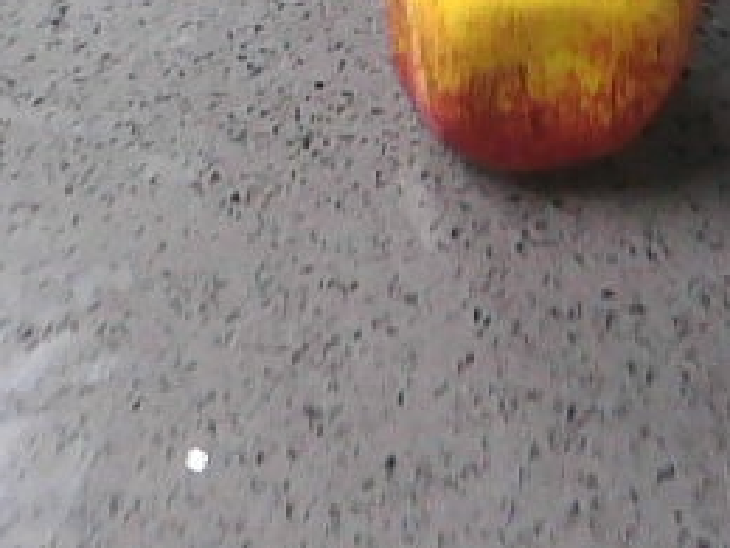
- Estimate how far from the lens the speckled grey desk at (254, 394) is. I need it in inches.
- 11.8 inches
- The surface at (439, 467) from the speckled grey desk at (254, 394), distance in inches?
- 1.7 inches
- Give the depth of the surface at (313, 490) relative to the camera. I need it in inches.
- 11.4 inches
- Where along the depth axis is the surface at (722, 372), counting from the camera in inches?
- 11.6 inches
- What's the depth to the surface at (470, 248) in inches?
- 12.2 inches
- Determine the distance from the surface at (470, 248) to the surface at (722, 372). I need it in inches.
- 2.4 inches
- How far is the surface at (492, 125) from where the picture was taken in inches?
- 11.4 inches
